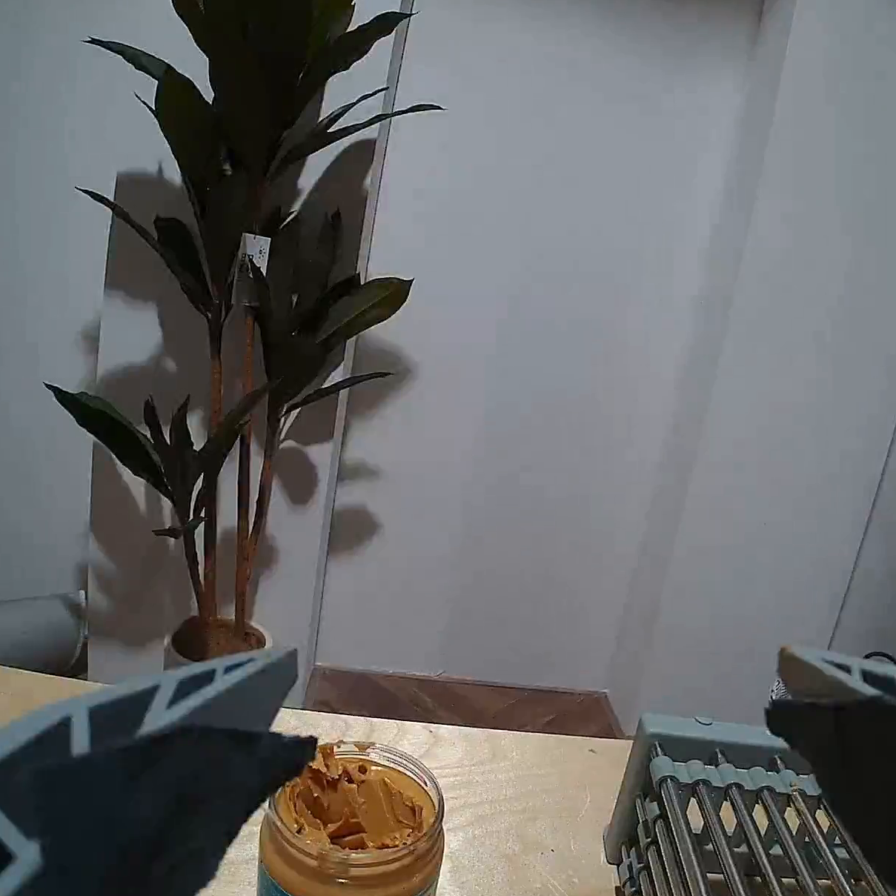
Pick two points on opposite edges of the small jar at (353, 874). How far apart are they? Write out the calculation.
Physical size ≈ 6.9 cm
Endpoints: (259, 871), (437, 878)
Size in pixels = √((437 − 259)² + (878 − 871)²) = 178 px
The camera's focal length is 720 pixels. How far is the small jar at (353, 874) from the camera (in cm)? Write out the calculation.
Depth = focal length × physical size ÷ size in pixels = 720 × 6.9 ÷ 178 = 27.9 cm
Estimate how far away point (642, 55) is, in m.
1.59
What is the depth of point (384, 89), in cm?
134.7
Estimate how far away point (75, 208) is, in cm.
146.2
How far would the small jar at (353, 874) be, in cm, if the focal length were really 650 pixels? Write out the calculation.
Depth = focal length × physical size ÷ size in pixels = 650 × 6.9 ÷ 178 = 25.2 cm
